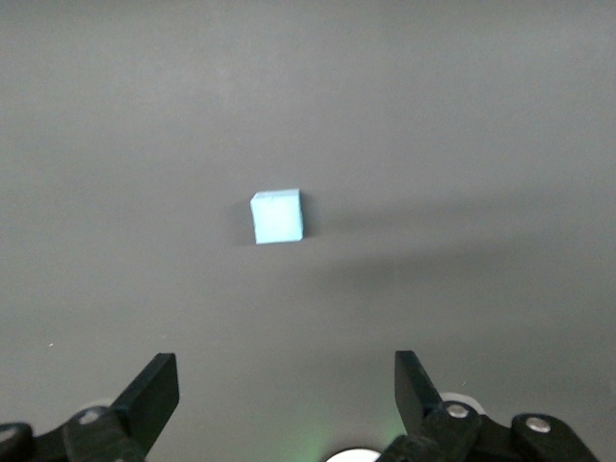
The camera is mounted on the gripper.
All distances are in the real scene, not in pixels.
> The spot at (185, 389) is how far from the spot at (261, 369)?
138 mm
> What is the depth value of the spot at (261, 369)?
625 mm
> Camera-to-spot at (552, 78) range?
498 mm
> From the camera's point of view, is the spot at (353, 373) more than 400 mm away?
yes
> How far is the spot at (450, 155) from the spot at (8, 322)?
737 mm
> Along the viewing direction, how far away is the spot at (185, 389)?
636 mm
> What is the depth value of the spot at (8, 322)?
599 mm
